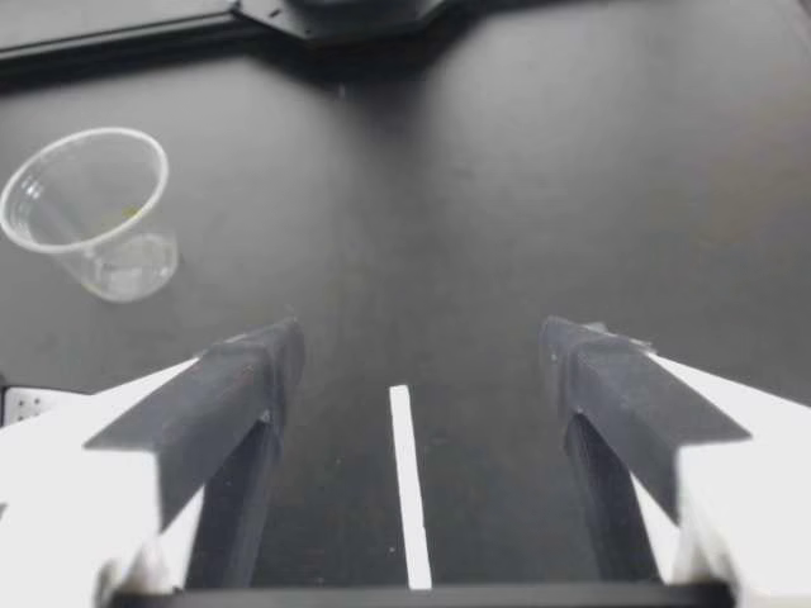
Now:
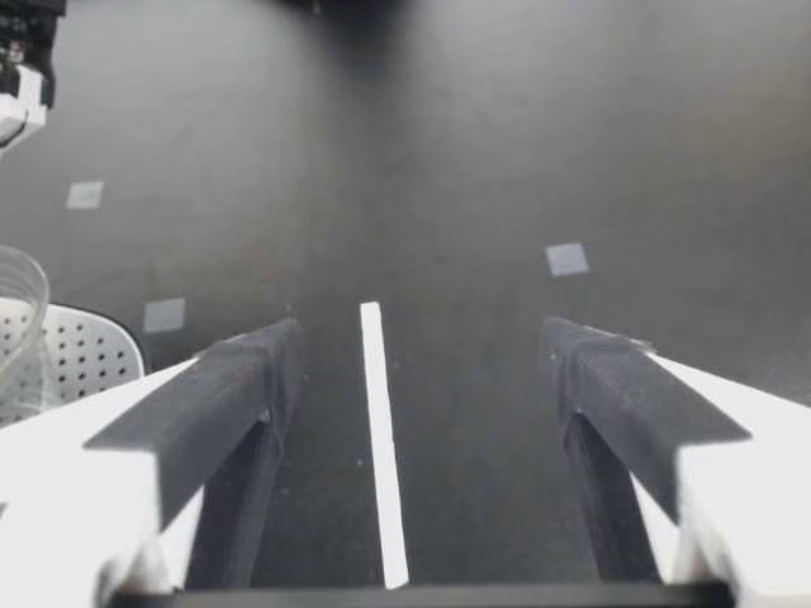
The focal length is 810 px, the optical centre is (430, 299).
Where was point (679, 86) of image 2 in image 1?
[697, 165]
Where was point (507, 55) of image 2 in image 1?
[528, 135]
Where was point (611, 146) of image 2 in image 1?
[631, 225]
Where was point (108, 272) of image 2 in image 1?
[147, 357]
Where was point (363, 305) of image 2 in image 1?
[392, 389]
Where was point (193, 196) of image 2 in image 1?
[228, 280]
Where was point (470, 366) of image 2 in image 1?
[498, 449]
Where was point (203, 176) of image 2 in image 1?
[237, 260]
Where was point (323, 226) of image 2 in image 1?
[353, 308]
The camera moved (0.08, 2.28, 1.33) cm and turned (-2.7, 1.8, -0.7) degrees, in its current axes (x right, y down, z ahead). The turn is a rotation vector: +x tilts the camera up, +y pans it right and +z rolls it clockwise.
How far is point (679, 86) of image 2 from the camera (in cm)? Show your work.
In image 1: (697, 165)
Lens distortion: small
With the camera's turn undone = (697, 165) rotated by (2.7, -1.8, 0.7) degrees = (673, 130)
Disparity in y = 130 − 86 = 44 px
Pixels from centre = 130 − 299 = -169 px
Depth = (focal length × move down − pixels from centre × move ahead) ÷ disparity = (810 × 2.28 − (-169) × 1.33) ÷ 44 = (1846.8 − (-224.77)) ÷ 44 = 2071.57 ÷ 44 = 47.1 cm
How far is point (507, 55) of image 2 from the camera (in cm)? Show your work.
In image 1: (528, 135)
Lens distortion: small
With the camera's turn undone = (528, 135) rotated by (2.7, -1.8, 0.7) degrees = (505, 97)
Disparity in y = 97 − 55 = 42 px
Pixels from centre = 97 − 299 = -202 px
Depth = (focal length × move down − pixels from centre × move ahead) ÷ disparity = (810 × 2.28 − (-202) × 1.33) ÷ 42 = (1846.8 − (-268.66)) ÷ 42 = 2115.46 ÷ 42 = 50.4 cm
